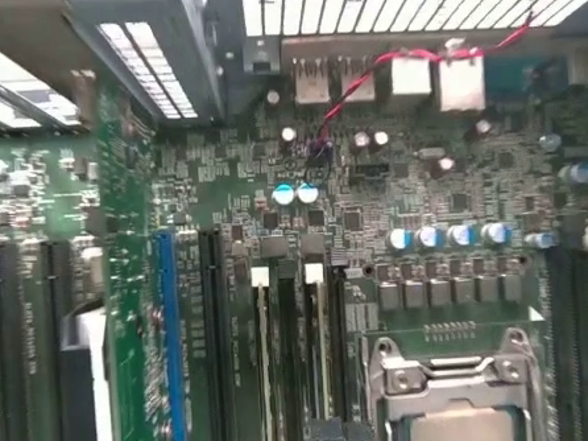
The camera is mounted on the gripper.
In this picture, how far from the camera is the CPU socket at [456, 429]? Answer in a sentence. The camera is 20.7 cm from the CPU socket at [456, 429].
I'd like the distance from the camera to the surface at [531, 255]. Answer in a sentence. The surface at [531, 255] sits about 21.9 cm away.
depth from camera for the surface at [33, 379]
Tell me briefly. About 20.7 cm from the camera.
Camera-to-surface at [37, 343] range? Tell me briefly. About 20.8 cm from the camera.
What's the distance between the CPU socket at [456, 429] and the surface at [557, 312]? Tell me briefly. About 6.6 cm apart.
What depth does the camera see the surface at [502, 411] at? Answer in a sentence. It's roughly 20.9 cm from the lens.
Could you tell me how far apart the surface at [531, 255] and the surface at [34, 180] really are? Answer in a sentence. My estimate is 20.8 cm.
